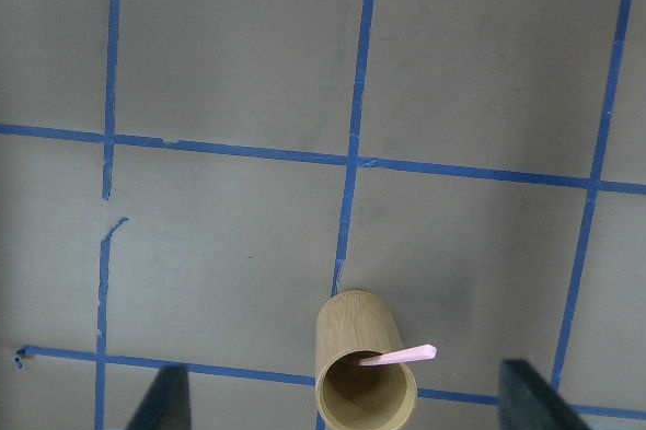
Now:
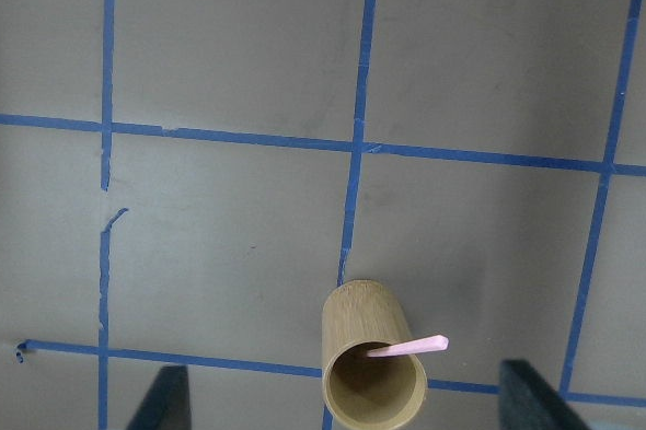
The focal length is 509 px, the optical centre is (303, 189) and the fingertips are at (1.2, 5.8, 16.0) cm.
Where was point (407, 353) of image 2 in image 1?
[398, 362]
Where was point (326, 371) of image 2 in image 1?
[320, 379]
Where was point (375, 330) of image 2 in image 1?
[367, 340]
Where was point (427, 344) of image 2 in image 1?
[417, 353]
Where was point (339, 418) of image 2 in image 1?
[332, 425]
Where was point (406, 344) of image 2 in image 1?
[397, 352]
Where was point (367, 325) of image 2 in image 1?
[359, 334]
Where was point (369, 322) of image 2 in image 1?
[362, 331]
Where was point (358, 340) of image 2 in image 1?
[351, 349]
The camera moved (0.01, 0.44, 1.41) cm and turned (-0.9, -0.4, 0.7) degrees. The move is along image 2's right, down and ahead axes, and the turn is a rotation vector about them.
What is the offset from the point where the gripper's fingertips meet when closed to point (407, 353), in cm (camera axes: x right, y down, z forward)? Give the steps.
Match in image 1: (398, 362)
Lens distortion: small
With the camera's turn undone = (398, 362) rotated by (0.9, 0.4, -0.7) degrees = (403, 352)
Parallax in x = 403 - 407 = -4 px, too small to triangulate
Depth by eye ≈ 35.4 cm
Right of the camera = (x - centre x) × depth / focal length = (407 - 303) × 35.4 / 509 = 7.2 cm
Down from the camera = (y - centre y) × depth / focal length = (353 - 189) × 35.4 / 509 = 11.4 cm
From the fingertips = (right, down, depth) - fingertips = (7.2, 11.4, 35.4) - (1.2, 5.8, 16.0) = (6.0, 5.6, 19.4) cm
Would the fingertips close on that exact spot? no
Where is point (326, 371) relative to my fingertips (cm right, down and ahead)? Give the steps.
Match in image 1: (320, 379)
Lens distortion: small
With the camera's turn undone = (320, 379) rotated by (0.9, 0.4, -0.7) degrees = (326, 370)
Parallax in y = 370 - 371 = -1 px, too small to triangulate
Depth by eye ≈ 39.4 cm
Right of the camera = (x - centre x) × depth / focal length = (326 - 303) × 39.4 / 509 = 1.8 cm
Down from the camera = (y - centre y) × depth / focal length = (371 - 189) × 39.4 / 509 = 14.1 cm
From the fingertips = (right, down, depth) - fingertips = (1.8, 14.1, 39.4) - (1.2, 5.8, 16.0) = (0.6, 8.3, 23.4) cm
Would the fingertips close on that exact spot? no
